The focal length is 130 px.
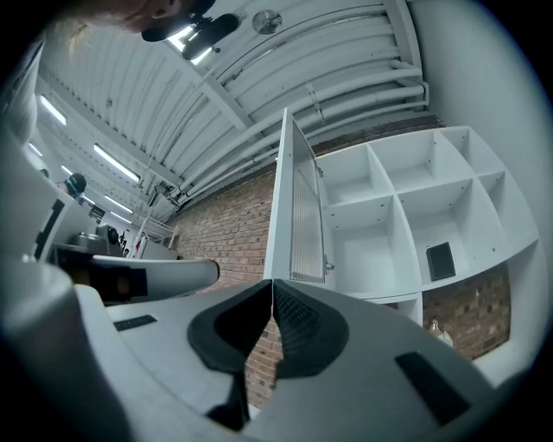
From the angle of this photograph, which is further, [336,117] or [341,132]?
[341,132]

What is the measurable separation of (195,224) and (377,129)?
2.512 metres

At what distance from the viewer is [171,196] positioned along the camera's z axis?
2186 mm

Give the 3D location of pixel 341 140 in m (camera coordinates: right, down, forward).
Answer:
(0.595, -0.708, 1.011)

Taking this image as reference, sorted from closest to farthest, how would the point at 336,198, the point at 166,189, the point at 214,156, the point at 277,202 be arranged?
1. the point at 277,202
2. the point at 336,198
3. the point at 214,156
4. the point at 166,189

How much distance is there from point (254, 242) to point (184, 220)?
2044mm

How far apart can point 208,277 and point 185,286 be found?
22 millimetres

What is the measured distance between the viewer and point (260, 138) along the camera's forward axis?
4.565ft

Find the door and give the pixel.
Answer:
(299, 217)

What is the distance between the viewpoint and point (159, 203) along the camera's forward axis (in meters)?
2.525

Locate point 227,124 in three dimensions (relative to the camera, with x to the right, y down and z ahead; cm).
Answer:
(-59.5, -114.5, 134.4)

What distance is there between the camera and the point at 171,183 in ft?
6.953

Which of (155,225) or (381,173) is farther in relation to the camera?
(155,225)

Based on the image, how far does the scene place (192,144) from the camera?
62.48 inches

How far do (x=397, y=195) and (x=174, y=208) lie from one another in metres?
3.646

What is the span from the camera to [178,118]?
1201 millimetres

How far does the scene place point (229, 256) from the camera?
3.579 ft

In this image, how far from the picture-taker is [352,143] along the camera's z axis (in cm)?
92.8
